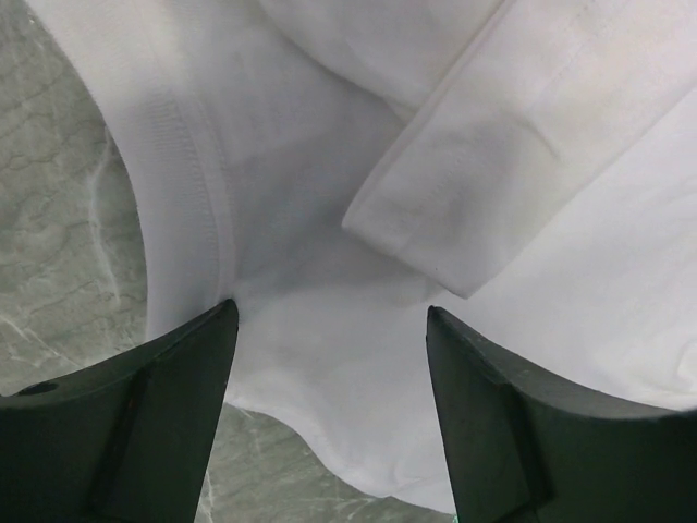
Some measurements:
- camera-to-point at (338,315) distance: 16.2 centimeters.
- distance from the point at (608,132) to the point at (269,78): 9.5 centimeters.
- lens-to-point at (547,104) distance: 11.3 centimeters.
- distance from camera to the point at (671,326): 20.7 centimeters.
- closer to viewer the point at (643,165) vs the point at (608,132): The point at (608,132).
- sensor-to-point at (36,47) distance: 9.9 centimeters.
